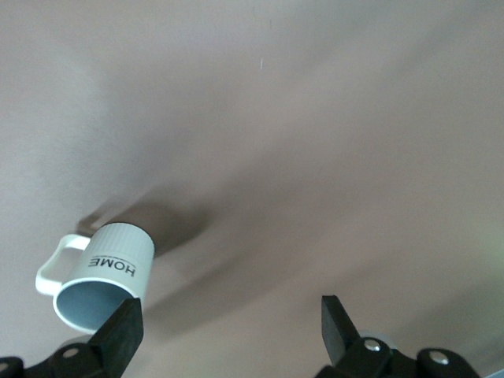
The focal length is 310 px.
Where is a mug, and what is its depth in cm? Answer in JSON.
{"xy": [111, 272], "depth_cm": 26.0}
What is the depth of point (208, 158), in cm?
33.9
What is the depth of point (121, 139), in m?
0.319
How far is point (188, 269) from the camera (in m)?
0.413
